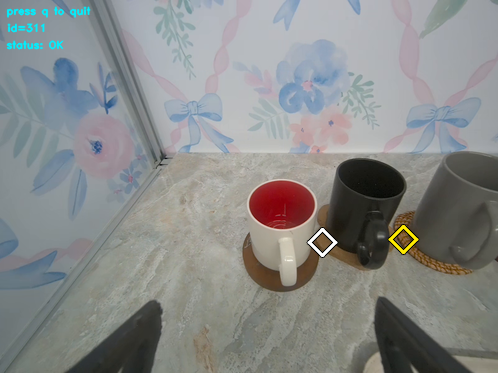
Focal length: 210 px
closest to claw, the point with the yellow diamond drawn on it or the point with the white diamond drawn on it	point with the white diamond drawn on it
